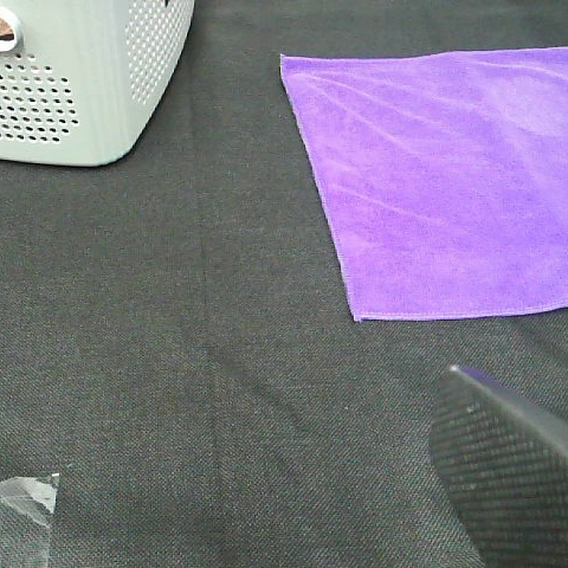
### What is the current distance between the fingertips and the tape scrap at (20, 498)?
27.7 cm

